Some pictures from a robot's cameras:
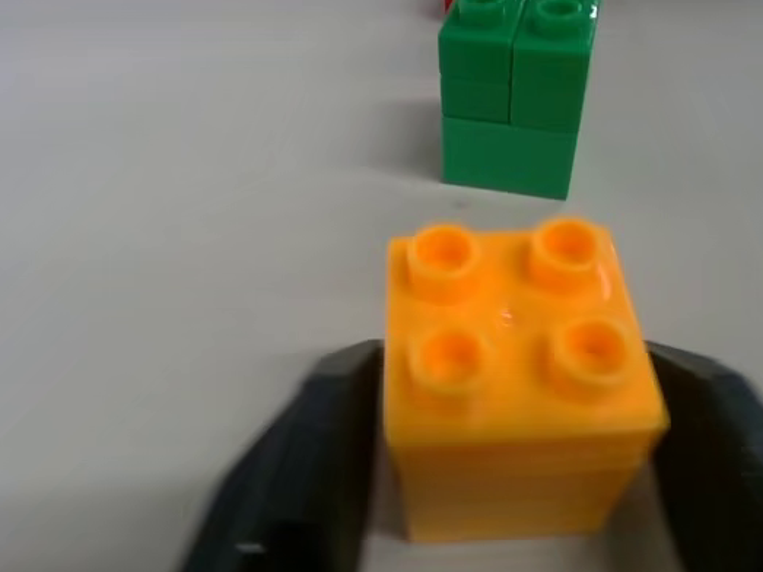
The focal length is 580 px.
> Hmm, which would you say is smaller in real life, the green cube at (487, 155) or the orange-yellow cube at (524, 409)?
The green cube.
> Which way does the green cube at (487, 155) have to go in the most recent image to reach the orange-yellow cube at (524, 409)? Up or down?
Down.
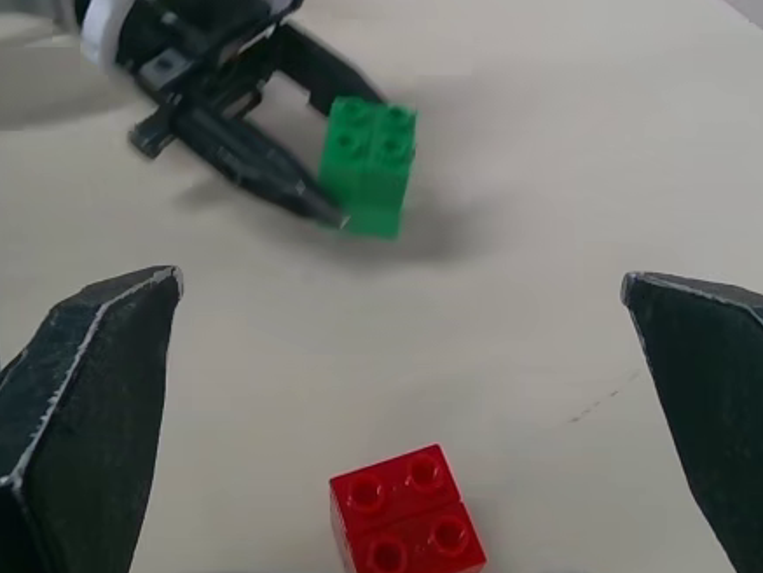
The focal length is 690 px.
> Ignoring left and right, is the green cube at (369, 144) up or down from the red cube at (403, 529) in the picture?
Up.
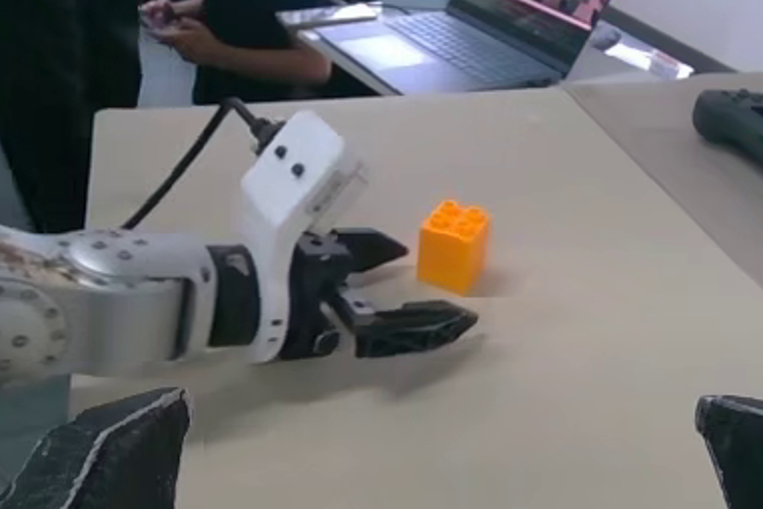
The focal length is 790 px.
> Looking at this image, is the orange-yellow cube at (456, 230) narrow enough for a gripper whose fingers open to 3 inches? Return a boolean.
True
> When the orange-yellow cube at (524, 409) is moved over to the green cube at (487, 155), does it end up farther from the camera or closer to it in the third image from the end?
Farther.
